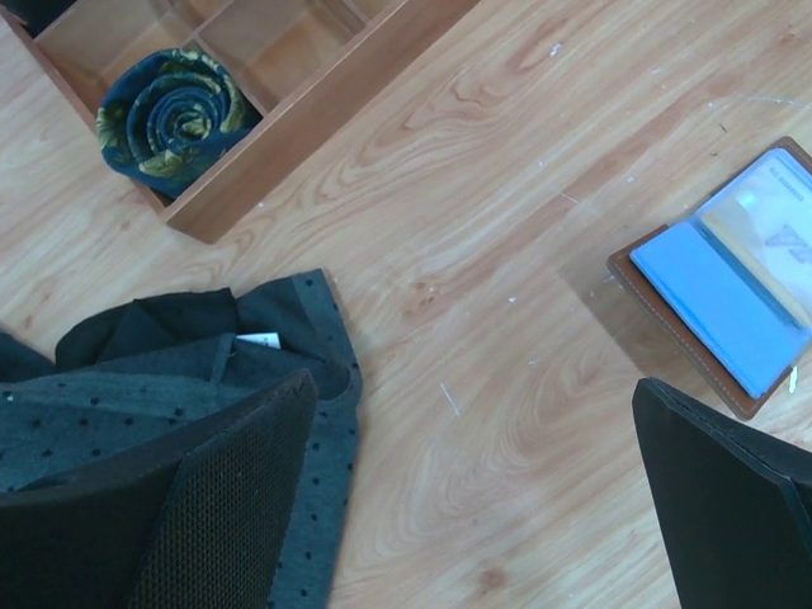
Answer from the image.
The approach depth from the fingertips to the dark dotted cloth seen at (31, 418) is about 2.2 inches.
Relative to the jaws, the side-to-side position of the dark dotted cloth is 9.5 inches left.
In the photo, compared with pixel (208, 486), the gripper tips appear higher.
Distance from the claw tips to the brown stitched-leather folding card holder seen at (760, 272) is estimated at 8.9 inches.
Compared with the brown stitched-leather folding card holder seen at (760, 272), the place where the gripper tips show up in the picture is lower.
